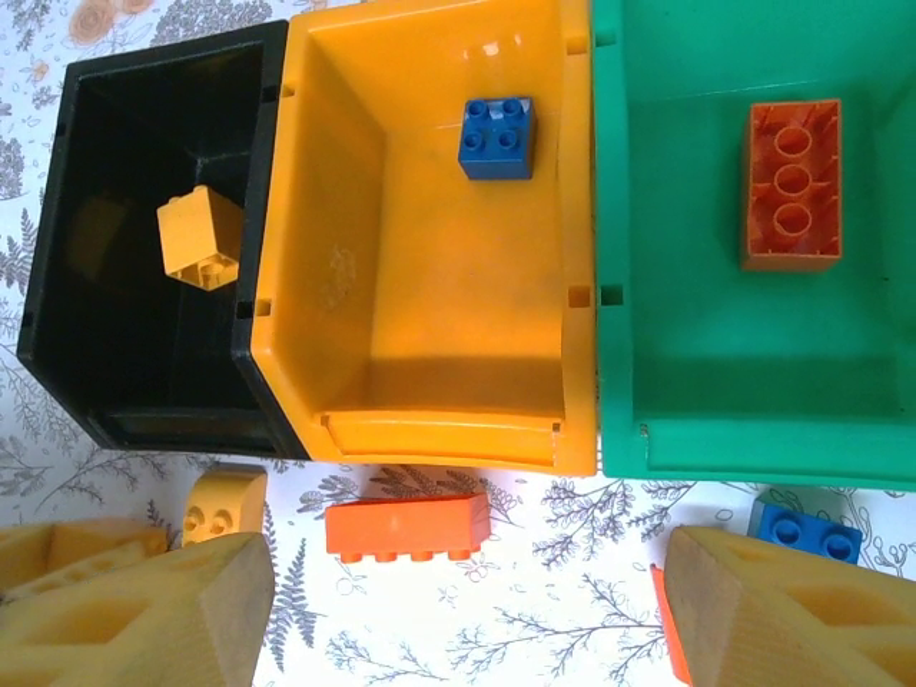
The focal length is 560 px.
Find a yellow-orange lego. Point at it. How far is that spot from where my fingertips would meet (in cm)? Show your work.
Where the fingertips would meet: pixel (469, 556), depth ≈ 9.3 cm
Yellow-orange lego: pixel (201, 241), depth ≈ 27.5 cm
Ahead = object depth - fingertip depth = 27.5 - 9.3 = 18.2 cm
Right of the fingertips ≈ -13.0 cm
Down from the fingertips ≈ -8.6 cm
Distance = √(ahead² + right² + down²) = √(18.2² + (-13.0)² + (-8.6)²) = 24.0 cm
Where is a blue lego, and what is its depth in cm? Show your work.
Location: (495, 138)
Edges: (495, 99), (495, 179)
Size in pixels = 179 - 99 = 80 px
Physical size ≈ 3.5 cm
Distance from the camera = focal length · physical size / size in pixels = 560 · 3.5 / 80 = 24.5 cm
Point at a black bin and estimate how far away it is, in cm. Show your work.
Location: (85, 388)
Edges: (145, 49), (164, 449)
Size in pixels = √((164 - 145)² + (449 - 49)²) = 400 px
Physical size ≈ 18.2 cm
Distance from the camera = focal length · physical size / size in pixels = 560 · 18.2 / 400 = 25.5 cm
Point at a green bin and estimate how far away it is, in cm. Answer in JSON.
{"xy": [800, 430], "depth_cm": 17.9}
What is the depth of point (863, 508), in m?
0.21
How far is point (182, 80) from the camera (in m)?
0.26
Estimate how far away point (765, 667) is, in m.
0.07
